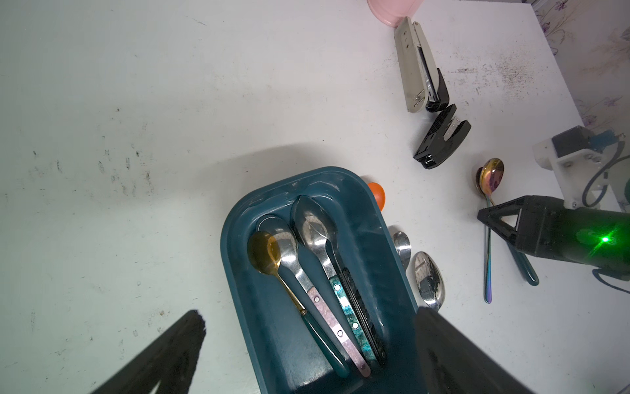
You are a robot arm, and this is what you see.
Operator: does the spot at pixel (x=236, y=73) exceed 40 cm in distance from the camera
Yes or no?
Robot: no
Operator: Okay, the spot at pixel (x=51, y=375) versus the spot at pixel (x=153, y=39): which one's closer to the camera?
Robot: the spot at pixel (x=51, y=375)
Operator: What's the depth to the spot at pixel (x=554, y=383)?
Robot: around 33.0 cm
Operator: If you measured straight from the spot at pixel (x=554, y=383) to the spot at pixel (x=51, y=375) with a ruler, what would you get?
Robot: around 62.7 cm
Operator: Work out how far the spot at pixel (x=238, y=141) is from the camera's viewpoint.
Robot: around 28.9 cm
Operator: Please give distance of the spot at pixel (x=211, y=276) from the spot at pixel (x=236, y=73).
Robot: around 25.2 cm
